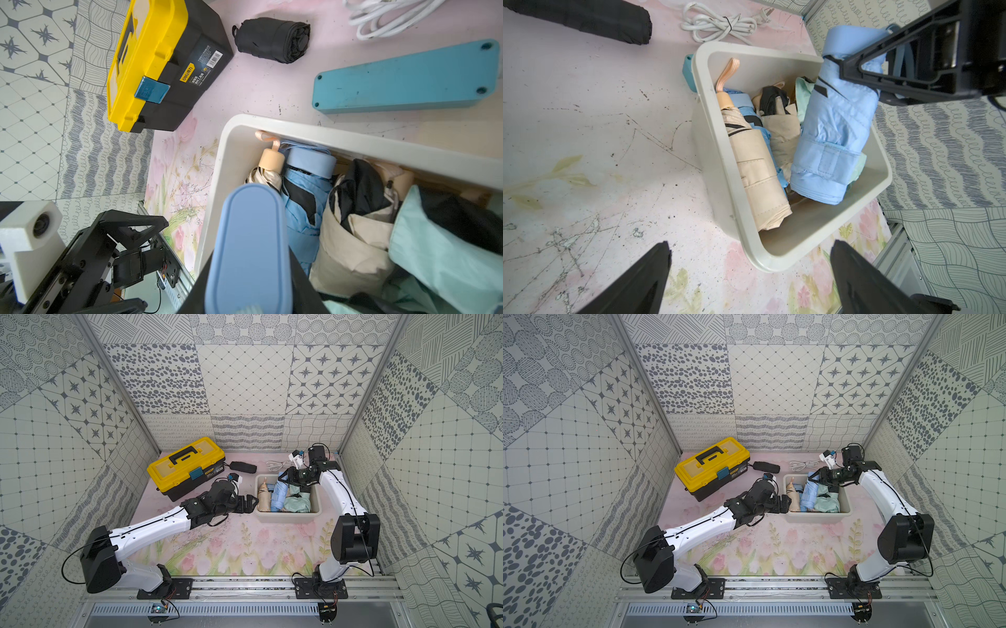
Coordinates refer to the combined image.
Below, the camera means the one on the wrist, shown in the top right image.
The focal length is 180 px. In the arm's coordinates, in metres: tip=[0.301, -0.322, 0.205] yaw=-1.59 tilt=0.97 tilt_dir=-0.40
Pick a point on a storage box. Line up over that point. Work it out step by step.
Storage box: at (720, 152)
Going straight down, the gripper lands at: (686, 241)
Gap right in the picture ~ -0.008 m (measured parallel to the ground, though from here the point appears right of the landing spot)
Gap up in the picture ~ 0.069 m
Picture right, in the arm's axes = (cos(yaw), sin(yaw)) = (cos(-1.59), sin(-1.59)) = (-0.019, -1.000)
Picture up, in the arm's axes = (-sin(yaw), cos(yaw)) = (1.000, -0.019)
Move = gap right * picture right + gap up * picture up = -0.008 * (-0.019, -1.000) + 0.069 * (1.000, -0.019) = (0.069, 0.007) m
New position = tip + move = (0.301, -0.322) + (0.069, 0.007) = (0.370, -0.315) m
Length of the move = sqrt(0.069**2 + 0.007**2) = 0.069 m
Lined up before moving (within 0.02 m)? 0.069 >= 0.02, so no
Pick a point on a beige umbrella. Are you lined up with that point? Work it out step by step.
Beige umbrella: at (753, 163)
Going straight down, the gripper lands at: (686, 241)
Gap right in the picture ~ 0.035 m
Gap up in the picture ~ 0.073 m
Picture right, in the arm's axes = (cos(yaw), sin(yaw)) = (cos(-1.59), sin(-1.59)) = (-0.019, -1.000)
Picture up, in the arm's axes = (-sin(yaw), cos(yaw)) = (1.000, -0.019)
Move = gap right * picture right + gap up * picture up = 0.035 * (-0.019, -1.000) + 0.073 * (1.000, -0.019) = (0.072, -0.036) m
New position = tip + move = (0.301, -0.322) + (0.072, -0.036) = (0.373, -0.358) m
Length of the move = sqrt(0.072**2 + (-0.036)**2) = 0.080 m
Lined up (within 0.02 m)? 0.080 >= 0.02, so no
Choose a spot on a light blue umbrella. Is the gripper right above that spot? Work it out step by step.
Light blue umbrella: at (832, 130)
Going straight down, the gripper lands at: (686, 241)
Gap right in the picture ~ 0.091 m
Gap up in the picture ~ 0.096 m
Picture right, in the arm's axes = (cos(yaw), sin(yaw)) = (cos(-1.59), sin(-1.59)) = (-0.019, -1.000)
Picture up, in the arm's axes = (-sin(yaw), cos(yaw)) = (1.000, -0.019)
Move = gap right * picture right + gap up * picture up = 0.091 * (-0.019, -1.000) + 0.096 * (1.000, -0.019) = (0.094, -0.093) m
New position = tip + move = (0.301, -0.322) + (0.094, -0.093) = (0.395, -0.415) m
Length of the move = sqrt(0.094**2 + (-0.093)**2) = 0.132 m
Lined up (within 0.02 m)? 0.132 >= 0.02, so no
